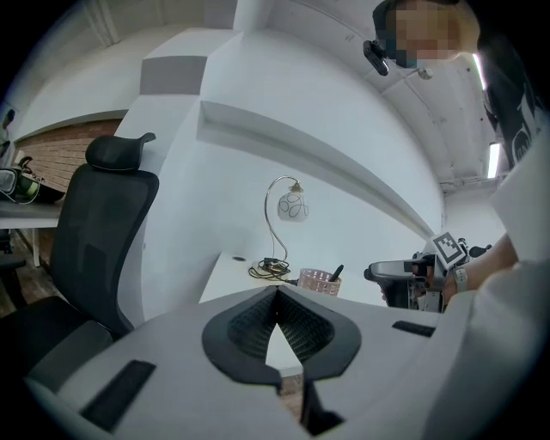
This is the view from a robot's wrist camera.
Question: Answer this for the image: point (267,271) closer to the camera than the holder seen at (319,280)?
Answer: no

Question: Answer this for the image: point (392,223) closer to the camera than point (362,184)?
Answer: no

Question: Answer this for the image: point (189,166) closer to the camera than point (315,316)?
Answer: no

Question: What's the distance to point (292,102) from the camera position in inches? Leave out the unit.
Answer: 24.3

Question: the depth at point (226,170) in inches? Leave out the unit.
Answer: 26.2

